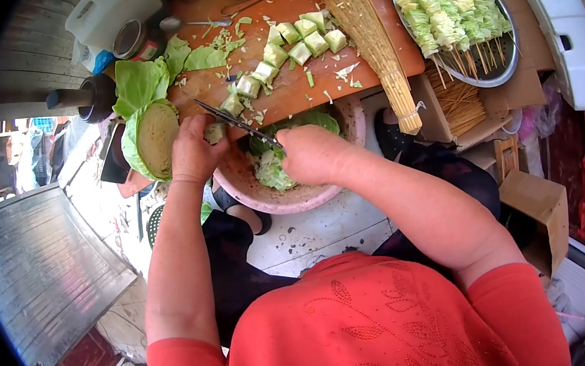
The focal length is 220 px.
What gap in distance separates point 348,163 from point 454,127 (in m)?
0.469

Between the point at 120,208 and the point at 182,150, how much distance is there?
76.9 centimetres

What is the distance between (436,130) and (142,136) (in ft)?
2.051

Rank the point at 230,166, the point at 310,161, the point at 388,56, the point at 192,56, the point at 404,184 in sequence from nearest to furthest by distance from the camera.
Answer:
the point at 404,184
the point at 310,161
the point at 388,56
the point at 192,56
the point at 230,166

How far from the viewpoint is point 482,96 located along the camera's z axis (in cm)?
46.3

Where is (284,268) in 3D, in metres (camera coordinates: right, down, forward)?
(-0.032, 0.312, 0.758)

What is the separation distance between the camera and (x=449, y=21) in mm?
228

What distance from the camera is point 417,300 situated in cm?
14.5

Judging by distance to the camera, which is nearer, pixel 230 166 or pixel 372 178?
pixel 372 178

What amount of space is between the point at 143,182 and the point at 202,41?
1.117 ft

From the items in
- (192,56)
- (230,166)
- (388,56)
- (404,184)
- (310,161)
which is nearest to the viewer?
(404,184)

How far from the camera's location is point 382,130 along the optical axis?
60.3cm

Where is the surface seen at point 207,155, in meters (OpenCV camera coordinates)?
(-0.133, -0.042, 0.323)

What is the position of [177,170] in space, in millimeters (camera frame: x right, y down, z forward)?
(-179, -18, 309)

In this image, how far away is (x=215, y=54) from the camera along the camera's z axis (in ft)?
1.151

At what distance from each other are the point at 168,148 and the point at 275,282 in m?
0.321

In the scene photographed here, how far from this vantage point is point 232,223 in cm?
50.5

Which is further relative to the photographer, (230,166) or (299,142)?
(230,166)

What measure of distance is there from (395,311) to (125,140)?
41.8 cm

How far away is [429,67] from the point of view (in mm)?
404

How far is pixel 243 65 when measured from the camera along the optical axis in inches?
14.29

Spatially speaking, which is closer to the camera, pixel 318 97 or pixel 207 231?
pixel 318 97

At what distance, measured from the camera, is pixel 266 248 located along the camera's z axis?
742mm
